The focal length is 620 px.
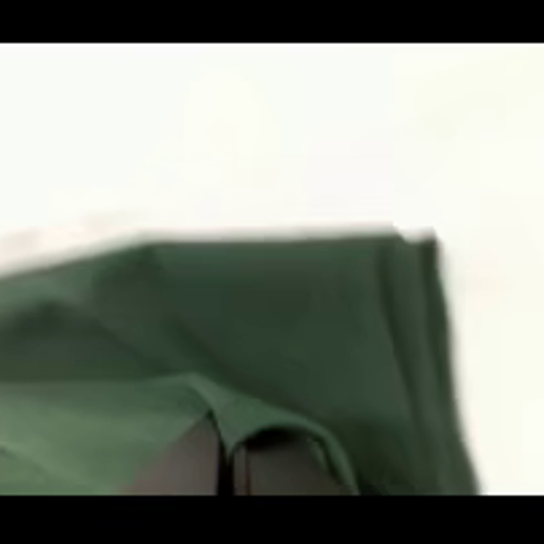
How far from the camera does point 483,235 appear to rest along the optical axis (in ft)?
0.572

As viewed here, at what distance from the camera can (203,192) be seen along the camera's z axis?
228 mm

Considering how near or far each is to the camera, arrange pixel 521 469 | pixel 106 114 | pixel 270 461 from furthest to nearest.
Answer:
pixel 106 114
pixel 521 469
pixel 270 461

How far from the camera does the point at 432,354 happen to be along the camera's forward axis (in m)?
0.191

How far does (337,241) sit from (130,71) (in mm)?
105

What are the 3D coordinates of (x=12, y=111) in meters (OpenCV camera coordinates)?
(-0.118, -0.073, 0.277)

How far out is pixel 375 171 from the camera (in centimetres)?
18.7

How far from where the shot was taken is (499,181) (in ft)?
0.551

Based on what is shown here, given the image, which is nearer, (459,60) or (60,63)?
(459,60)

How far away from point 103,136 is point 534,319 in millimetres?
172

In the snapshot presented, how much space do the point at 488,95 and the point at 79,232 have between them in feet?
0.593

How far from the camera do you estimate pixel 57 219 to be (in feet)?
0.920

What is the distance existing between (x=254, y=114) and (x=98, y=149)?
0.080 m

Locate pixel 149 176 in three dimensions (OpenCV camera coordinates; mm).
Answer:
(-48, -37, 241)

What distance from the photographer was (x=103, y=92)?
24.4cm

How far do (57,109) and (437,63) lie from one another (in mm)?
163

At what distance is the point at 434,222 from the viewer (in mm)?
181

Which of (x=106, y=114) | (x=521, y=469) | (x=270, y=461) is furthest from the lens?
(x=106, y=114)

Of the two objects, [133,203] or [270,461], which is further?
[133,203]

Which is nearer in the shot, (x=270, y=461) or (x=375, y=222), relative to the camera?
(x=270, y=461)

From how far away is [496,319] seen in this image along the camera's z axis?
180mm

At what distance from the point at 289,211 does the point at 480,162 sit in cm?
6.3

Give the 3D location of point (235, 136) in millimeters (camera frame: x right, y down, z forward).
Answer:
(-13, -46, 213)
